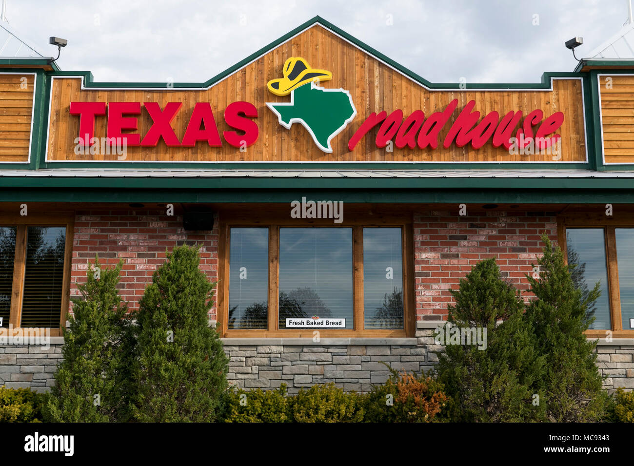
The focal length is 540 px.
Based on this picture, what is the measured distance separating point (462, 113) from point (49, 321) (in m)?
7.35

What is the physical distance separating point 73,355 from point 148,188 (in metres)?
2.42

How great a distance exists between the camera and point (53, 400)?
21.4 ft

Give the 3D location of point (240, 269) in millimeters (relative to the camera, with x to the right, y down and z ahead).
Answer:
(-1181, 562, 8398)

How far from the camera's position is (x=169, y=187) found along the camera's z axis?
755 centimetres

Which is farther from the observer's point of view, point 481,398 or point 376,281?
point 376,281

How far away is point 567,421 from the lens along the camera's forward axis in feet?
22.2

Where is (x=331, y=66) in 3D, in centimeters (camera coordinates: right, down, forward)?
(25, -288, 935)

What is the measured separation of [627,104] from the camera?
9.22 metres

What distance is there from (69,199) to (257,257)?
280 cm

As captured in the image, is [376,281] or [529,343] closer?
[529,343]

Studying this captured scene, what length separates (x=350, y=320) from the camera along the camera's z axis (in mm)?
8211

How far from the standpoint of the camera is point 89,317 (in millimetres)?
6723

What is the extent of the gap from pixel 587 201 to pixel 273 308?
15.8 feet

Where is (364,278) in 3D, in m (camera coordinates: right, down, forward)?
(0.73, 0.69, 8.36)

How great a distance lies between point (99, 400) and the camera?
657 cm

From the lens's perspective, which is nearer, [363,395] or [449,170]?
[363,395]

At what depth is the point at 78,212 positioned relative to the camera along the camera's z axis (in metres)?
8.35

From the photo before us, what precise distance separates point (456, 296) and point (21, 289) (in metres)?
6.45

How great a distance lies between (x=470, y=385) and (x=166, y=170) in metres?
5.60

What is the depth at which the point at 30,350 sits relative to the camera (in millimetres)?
8023
